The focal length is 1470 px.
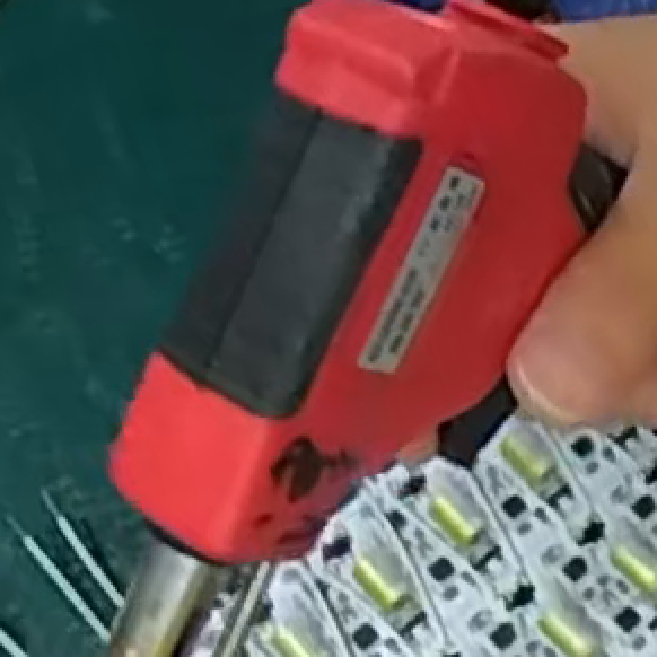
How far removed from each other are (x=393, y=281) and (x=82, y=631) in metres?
0.14

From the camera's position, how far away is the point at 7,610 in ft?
1.06

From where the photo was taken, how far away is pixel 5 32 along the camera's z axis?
40.2 cm

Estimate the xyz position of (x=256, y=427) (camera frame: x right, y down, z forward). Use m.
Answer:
(-0.010, 0.014, 0.209)

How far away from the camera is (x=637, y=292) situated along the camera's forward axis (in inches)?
9.58

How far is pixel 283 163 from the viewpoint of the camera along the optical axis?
21.1 cm

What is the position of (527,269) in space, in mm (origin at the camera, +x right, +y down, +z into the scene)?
(33, -10, 242)

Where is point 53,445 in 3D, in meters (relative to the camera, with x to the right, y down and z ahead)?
(-0.063, 0.026, 0.344)

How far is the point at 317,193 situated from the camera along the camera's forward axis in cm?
20.7

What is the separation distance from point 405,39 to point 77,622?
168 mm

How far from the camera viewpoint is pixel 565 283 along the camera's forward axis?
0.24 metres

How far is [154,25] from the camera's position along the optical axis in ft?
1.34

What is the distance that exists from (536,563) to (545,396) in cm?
9.8

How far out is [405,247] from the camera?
0.692 ft

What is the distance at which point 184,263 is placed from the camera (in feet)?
1.22
